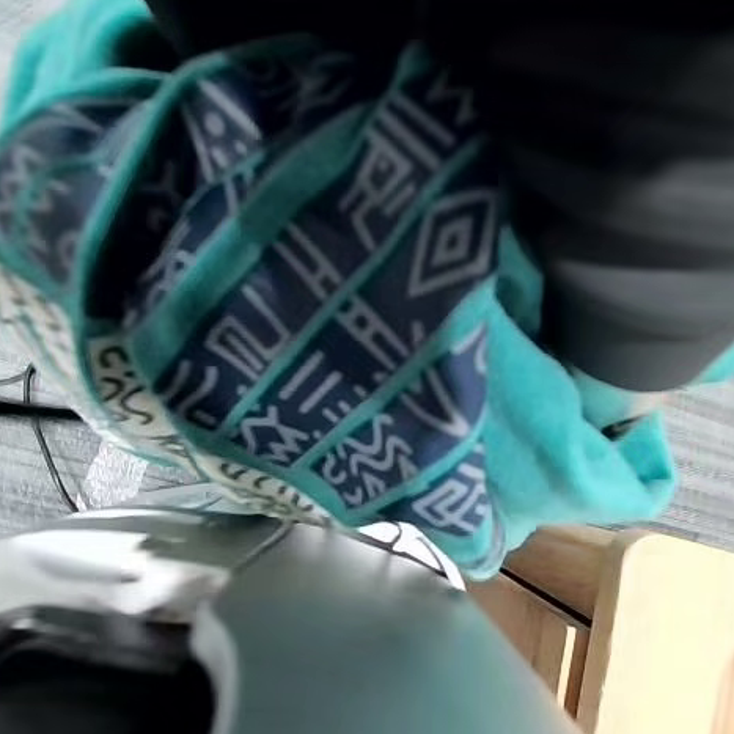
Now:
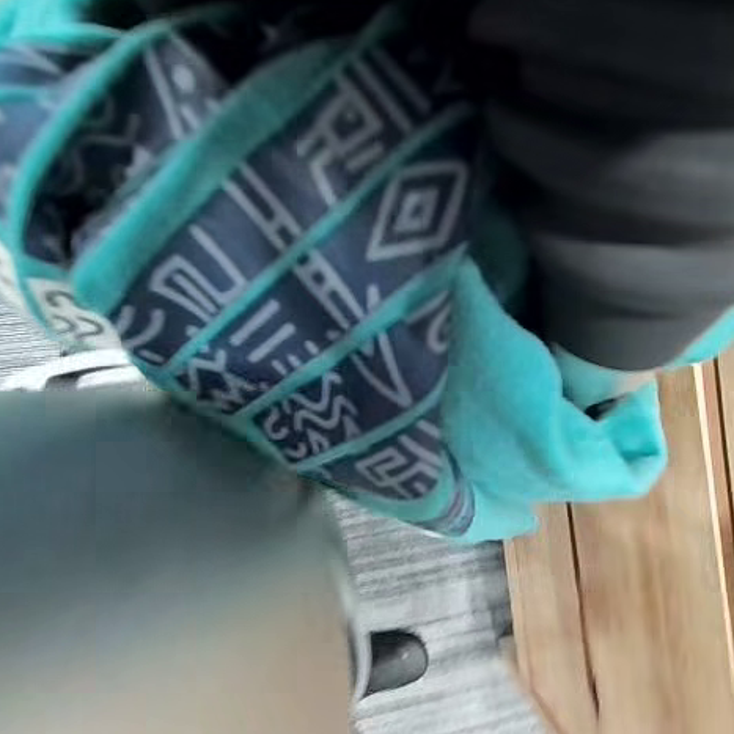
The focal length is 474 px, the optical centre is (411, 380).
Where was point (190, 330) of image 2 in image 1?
moved
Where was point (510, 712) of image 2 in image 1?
out of view
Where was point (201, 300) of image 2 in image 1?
moved
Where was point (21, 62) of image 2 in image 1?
moved
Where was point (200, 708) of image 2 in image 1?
out of view
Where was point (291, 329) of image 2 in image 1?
moved
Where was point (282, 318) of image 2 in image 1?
moved
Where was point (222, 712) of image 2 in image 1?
out of view
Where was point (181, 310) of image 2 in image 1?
moved
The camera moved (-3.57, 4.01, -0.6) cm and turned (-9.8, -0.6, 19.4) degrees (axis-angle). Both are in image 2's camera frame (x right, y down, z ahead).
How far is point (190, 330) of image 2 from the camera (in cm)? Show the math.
In image 1: it moved, so can't triangulate
Estimated depth ≈ 6.5 cm
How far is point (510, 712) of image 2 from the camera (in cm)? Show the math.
In image 1: out of view, so can't triangulate
Estimated depth ≈ 66.2 cm
